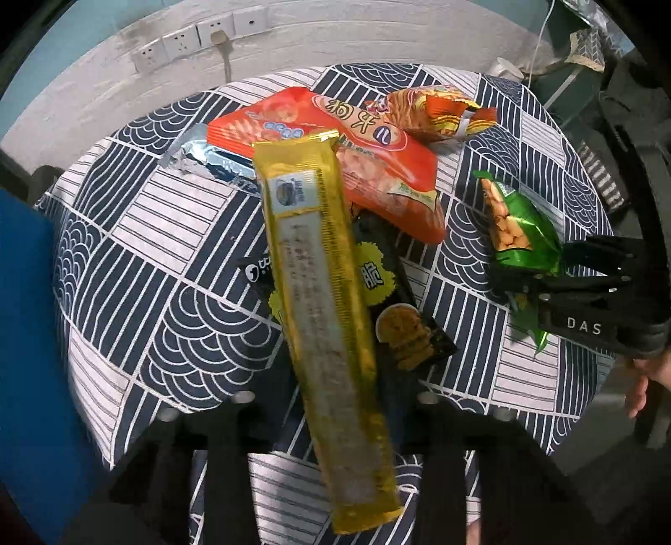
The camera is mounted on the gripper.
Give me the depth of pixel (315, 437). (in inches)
Pixel (315, 437) lies at roughly 3.7 inches from the camera.
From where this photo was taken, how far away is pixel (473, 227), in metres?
The distance from the camera to pixel (473, 227) is 0.184 metres.
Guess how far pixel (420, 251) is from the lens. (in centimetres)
Measured from the camera, pixel (420, 251) is 17.2 centimetres away.
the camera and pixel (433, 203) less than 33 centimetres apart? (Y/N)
Y
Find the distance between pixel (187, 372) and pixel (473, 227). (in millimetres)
The vector from pixel (187, 372) to pixel (473, 227) has a length of 229 millimetres.
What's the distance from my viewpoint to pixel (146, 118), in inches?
The depth of pixel (146, 118) is 5.8 inches.
